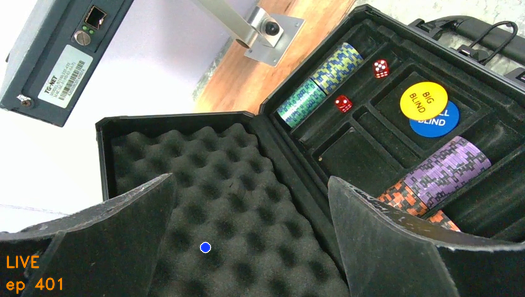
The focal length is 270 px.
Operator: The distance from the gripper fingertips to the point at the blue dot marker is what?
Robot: Roughly 5 inches.
